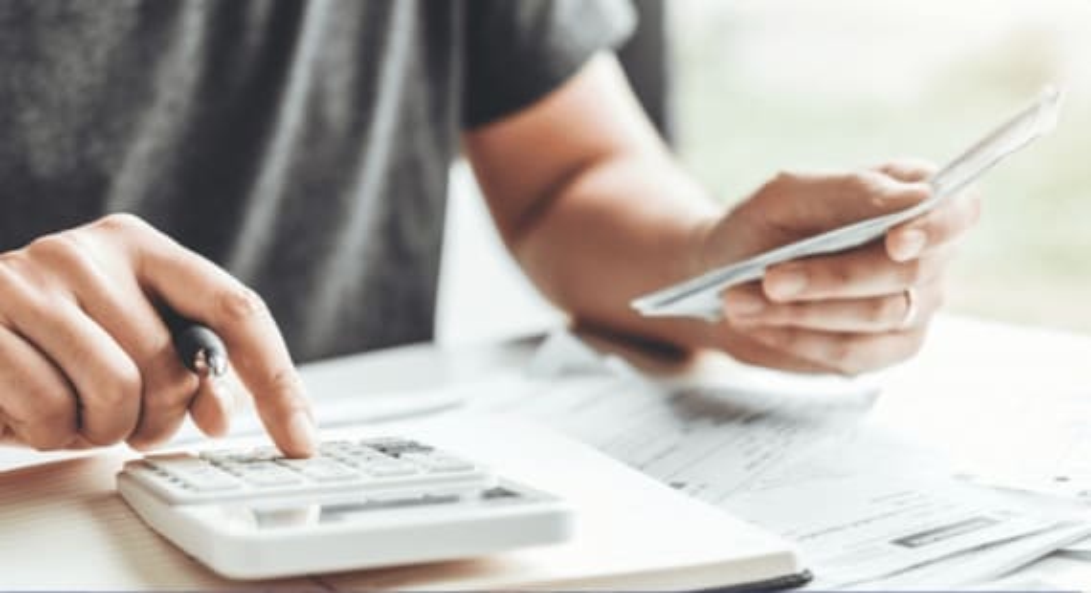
What's the camera depth reading for the paper held in hand at 858,232 (centimeters)?
=> 104.4 cm
which one is more distant the calculator keypad or the surface at 825,186
=> The surface at 825,186
Need depth of the surface at 510,213 from the camera. Answer in centimeters.
=> 154.9 cm
